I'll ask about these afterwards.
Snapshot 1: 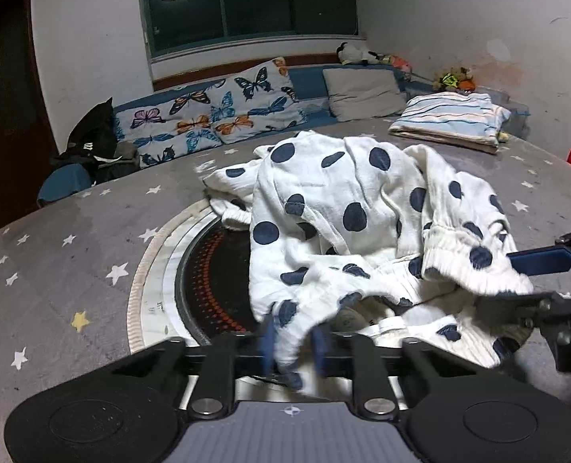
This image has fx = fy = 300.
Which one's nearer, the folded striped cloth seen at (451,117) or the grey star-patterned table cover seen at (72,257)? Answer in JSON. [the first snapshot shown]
{"estimate": "grey star-patterned table cover"}
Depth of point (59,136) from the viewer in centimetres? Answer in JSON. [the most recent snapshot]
{"estimate_cm": 153.5}
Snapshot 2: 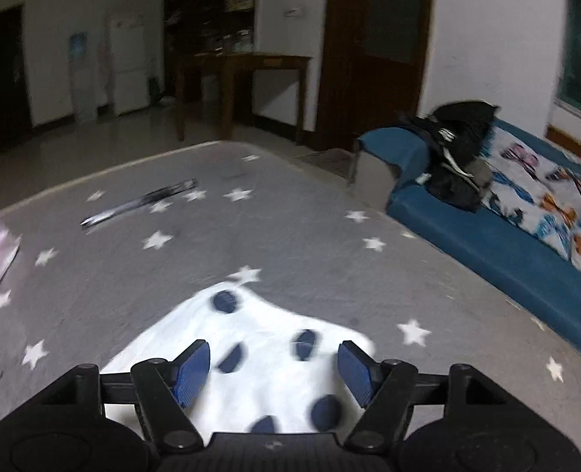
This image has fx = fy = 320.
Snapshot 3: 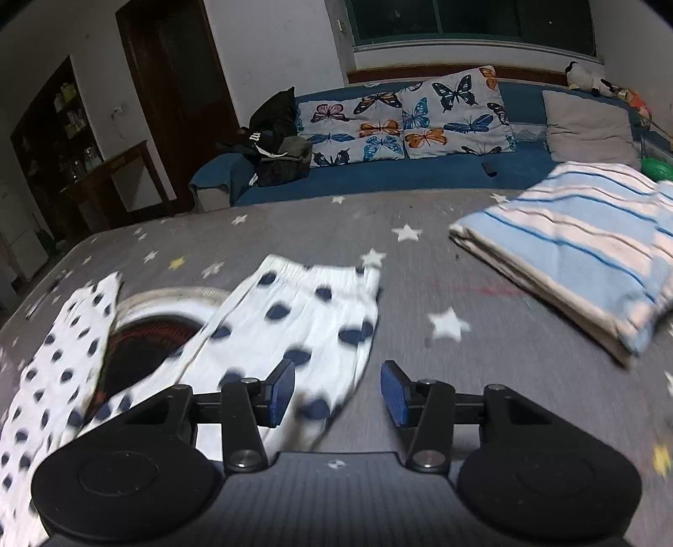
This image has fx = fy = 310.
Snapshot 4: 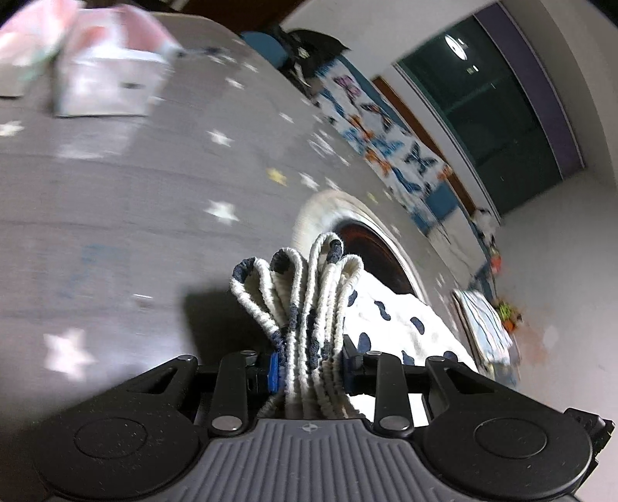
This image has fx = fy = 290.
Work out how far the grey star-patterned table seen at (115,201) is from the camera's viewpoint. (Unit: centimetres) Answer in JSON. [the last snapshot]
{"estimate_cm": 15.2}
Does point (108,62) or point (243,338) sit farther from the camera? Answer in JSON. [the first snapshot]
{"estimate": "point (108,62)"}
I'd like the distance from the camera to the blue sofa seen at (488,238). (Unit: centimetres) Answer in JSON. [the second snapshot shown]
{"estimate_cm": 95.5}
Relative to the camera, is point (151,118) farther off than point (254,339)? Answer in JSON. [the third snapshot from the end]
{"estimate": true}
